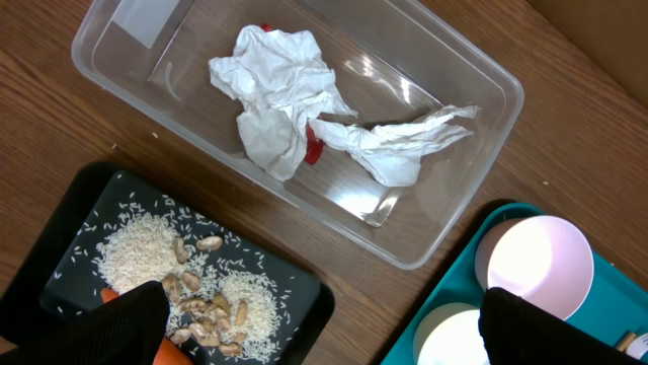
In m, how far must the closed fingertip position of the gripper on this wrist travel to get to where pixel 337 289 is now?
0.286

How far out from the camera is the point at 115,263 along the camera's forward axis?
1.091 feet

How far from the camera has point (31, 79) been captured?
1.045ft

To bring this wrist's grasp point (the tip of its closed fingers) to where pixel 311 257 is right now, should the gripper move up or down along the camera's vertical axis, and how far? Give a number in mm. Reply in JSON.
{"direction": "down", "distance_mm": 47}

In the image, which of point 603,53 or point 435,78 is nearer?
point 435,78

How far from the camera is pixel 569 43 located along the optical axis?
379mm

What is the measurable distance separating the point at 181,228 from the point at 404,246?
0.795ft

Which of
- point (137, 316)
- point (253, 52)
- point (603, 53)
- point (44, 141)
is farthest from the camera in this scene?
point (603, 53)

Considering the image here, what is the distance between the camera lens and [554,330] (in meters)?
0.068

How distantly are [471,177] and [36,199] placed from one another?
1.365 ft

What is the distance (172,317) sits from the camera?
343 mm

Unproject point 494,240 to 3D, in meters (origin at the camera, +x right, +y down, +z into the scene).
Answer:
(0.179, 0.061, 0.347)

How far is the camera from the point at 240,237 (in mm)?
346

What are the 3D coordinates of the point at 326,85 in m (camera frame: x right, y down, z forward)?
(0.001, -0.093, 0.312)

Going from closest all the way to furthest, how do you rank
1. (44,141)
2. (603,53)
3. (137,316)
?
(137,316) → (44,141) → (603,53)

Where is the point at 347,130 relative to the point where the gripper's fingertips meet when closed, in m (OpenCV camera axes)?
(0.022, -0.085, 0.221)

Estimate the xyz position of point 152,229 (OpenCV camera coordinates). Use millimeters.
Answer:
(-177, 47, 335)

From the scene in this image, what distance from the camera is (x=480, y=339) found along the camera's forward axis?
0.368 metres

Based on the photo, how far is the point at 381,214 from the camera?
367mm

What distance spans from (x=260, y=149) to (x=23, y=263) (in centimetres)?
23.7

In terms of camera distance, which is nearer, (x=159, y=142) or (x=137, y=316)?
(x=137, y=316)

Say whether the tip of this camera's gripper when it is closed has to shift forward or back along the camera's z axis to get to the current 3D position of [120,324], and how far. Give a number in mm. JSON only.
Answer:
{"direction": "back", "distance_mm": 21}

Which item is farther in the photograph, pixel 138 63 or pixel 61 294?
pixel 61 294

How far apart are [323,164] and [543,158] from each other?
26.2cm

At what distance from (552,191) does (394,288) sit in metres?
0.223

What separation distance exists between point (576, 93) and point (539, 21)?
0.095 metres

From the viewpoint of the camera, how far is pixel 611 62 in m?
0.366
